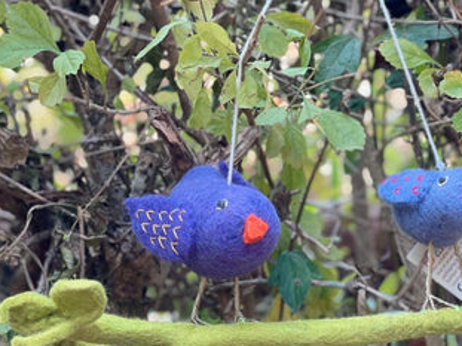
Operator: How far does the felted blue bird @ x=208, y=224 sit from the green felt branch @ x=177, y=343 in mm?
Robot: 51
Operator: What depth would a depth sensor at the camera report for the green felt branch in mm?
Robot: 530
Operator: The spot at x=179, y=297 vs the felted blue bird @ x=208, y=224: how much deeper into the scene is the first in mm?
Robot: 201
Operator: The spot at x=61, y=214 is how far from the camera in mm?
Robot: 623
